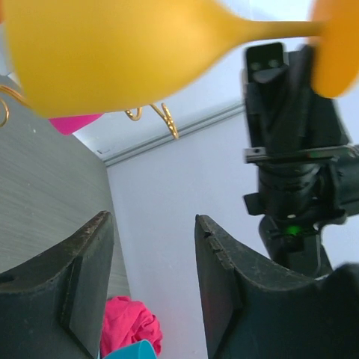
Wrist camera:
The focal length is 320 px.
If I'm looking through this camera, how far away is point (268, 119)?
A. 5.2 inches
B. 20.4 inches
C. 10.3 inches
C. 10.3 inches
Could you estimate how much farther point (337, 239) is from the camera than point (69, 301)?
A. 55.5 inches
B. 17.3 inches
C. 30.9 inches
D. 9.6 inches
C. 30.9 inches
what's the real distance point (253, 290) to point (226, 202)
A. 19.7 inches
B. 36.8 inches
B. 36.8 inches
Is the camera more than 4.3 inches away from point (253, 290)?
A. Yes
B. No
B. No
